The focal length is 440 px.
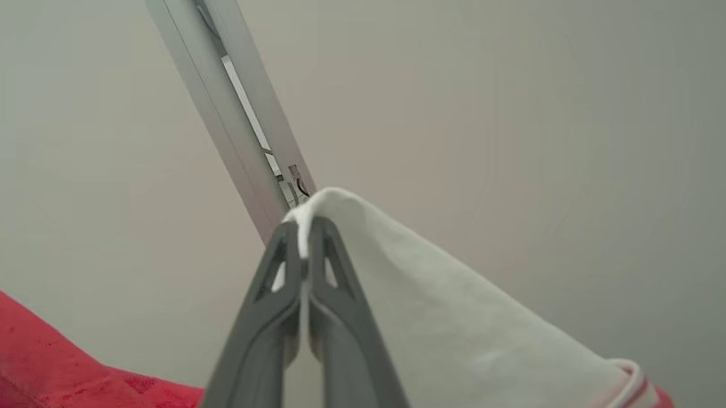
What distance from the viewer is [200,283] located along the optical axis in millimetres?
454

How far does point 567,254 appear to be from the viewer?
34.4 cm

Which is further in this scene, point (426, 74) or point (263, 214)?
point (263, 214)

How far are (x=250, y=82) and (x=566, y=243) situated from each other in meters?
0.268

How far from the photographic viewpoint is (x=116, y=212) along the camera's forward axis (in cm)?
43.9

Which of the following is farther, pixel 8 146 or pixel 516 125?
pixel 8 146

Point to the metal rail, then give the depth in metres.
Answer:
[193, 27], 0.334 metres

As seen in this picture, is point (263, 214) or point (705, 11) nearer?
point (705, 11)

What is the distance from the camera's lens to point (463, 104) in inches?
12.23

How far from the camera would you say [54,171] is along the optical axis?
1.425 ft

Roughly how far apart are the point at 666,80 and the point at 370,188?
0.203m

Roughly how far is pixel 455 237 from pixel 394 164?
7.6cm

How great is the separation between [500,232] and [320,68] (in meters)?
0.183

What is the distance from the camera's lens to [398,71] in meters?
0.311

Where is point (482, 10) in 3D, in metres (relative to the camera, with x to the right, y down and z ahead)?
(0.076, -0.124, 0.280)

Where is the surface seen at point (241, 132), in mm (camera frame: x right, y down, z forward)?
(-106, -62, 369)

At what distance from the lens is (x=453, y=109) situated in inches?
12.37

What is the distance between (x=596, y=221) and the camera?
0.328 metres
